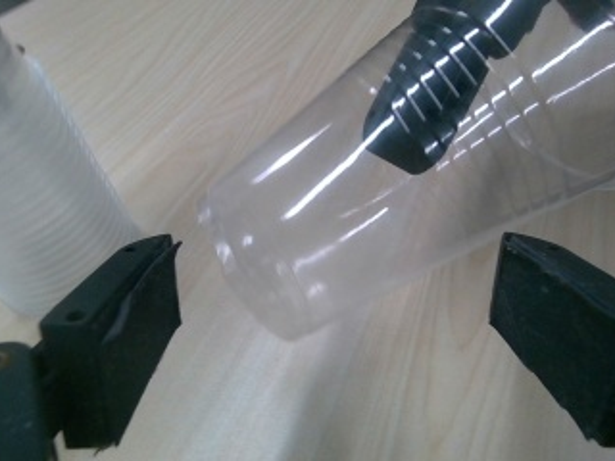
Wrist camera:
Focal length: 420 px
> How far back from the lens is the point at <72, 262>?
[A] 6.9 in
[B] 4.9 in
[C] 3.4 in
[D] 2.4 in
A
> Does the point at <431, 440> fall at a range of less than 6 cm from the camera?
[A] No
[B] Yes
A
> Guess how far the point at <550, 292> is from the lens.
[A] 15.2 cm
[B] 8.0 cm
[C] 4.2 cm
B
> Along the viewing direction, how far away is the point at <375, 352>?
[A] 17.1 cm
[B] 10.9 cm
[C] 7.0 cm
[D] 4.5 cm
A
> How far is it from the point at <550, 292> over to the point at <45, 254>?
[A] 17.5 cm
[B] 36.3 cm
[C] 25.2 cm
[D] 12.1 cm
A
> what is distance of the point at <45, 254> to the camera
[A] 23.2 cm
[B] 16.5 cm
B
